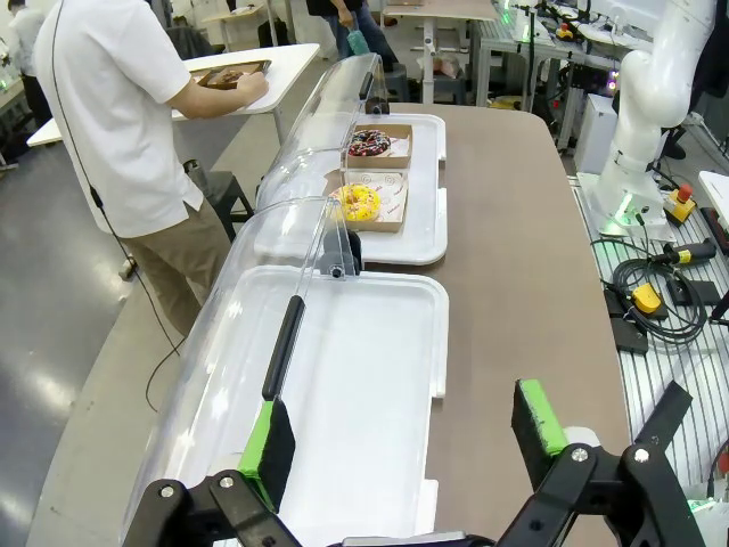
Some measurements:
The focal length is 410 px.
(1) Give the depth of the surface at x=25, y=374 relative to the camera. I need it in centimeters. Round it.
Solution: 153
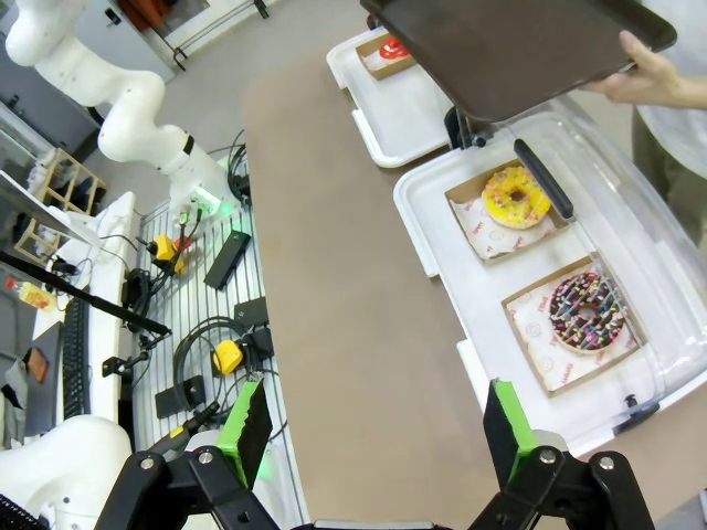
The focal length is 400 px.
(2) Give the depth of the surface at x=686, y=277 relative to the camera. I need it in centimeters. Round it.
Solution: 38
